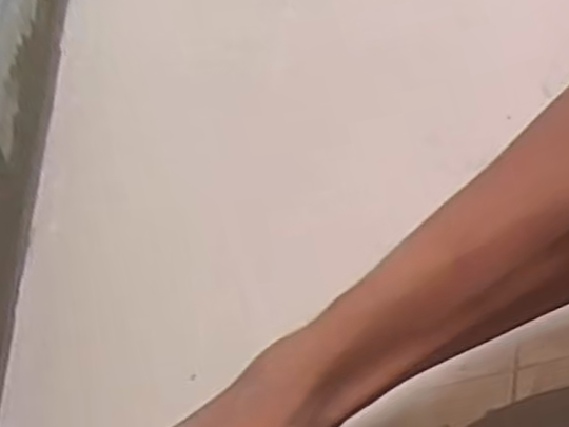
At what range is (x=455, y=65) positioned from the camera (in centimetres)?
69.3

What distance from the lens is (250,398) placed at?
1.007ft

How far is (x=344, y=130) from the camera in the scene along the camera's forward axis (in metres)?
0.71

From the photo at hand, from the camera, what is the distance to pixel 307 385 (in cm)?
29.6

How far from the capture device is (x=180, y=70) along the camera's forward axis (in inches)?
27.02

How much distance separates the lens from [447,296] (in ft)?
0.97

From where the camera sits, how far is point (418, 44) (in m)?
0.69

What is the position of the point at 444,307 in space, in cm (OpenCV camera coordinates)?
(6.2, 3.6, 29.5)

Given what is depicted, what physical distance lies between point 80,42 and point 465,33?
0.32 meters

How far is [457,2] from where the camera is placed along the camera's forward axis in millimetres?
689

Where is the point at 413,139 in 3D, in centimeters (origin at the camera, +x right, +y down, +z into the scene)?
(12.0, -6.9, 71.3)

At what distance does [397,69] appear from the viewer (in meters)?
0.70

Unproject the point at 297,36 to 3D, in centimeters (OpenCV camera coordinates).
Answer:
(1.4, -15.5, 68.9)
